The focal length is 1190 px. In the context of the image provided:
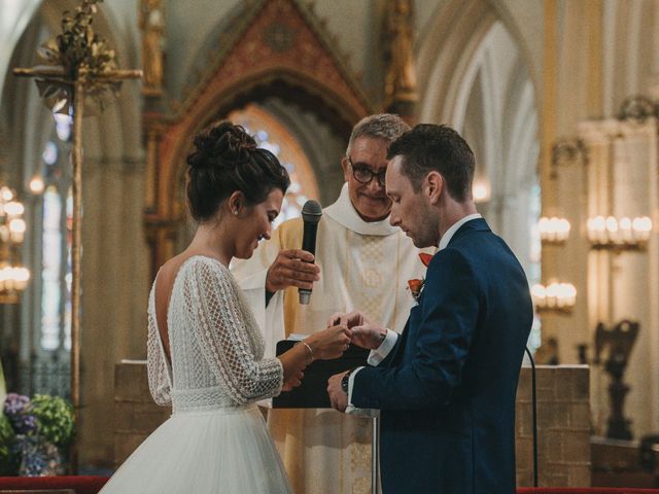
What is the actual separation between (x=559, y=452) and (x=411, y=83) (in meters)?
9.26

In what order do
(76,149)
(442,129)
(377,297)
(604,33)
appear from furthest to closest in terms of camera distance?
1. (604,33)
2. (76,149)
3. (377,297)
4. (442,129)

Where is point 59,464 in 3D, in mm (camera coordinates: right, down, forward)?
(-1532, 1234, 6734)

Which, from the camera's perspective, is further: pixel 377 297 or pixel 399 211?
pixel 377 297

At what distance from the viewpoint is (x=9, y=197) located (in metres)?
14.4

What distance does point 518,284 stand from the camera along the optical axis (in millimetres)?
3363

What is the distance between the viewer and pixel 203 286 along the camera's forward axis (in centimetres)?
342

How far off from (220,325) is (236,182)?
0.45 m

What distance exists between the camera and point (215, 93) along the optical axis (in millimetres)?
15266

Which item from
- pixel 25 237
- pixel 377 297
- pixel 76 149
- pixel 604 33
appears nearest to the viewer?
pixel 377 297

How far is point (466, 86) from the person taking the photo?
57.2 ft

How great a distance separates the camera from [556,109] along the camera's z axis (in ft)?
50.5

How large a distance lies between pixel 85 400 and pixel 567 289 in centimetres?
703

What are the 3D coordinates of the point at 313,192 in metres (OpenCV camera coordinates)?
(-0.31, -1.05, 23.17)

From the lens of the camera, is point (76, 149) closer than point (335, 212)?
No

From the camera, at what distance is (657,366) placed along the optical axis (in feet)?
49.6

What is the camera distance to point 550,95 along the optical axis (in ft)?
50.7

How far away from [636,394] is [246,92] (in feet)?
21.0

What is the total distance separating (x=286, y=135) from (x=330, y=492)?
19.3 m

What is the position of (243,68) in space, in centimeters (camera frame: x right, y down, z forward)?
(-112, -233, 1552)

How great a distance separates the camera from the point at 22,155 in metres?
20.7

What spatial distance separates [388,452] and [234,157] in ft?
3.25

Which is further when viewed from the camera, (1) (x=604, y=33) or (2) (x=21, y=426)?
(1) (x=604, y=33)
